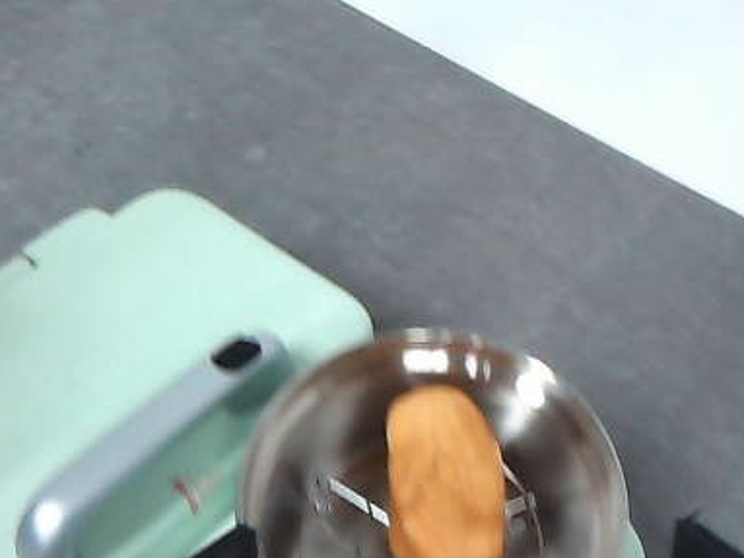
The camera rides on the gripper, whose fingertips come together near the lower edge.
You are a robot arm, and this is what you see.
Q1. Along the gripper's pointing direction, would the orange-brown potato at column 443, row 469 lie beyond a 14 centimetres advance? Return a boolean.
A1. true

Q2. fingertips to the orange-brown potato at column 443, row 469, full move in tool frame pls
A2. left by 0.8 centimetres, down by 10.5 centimetres, forward by 20.8 centimetres

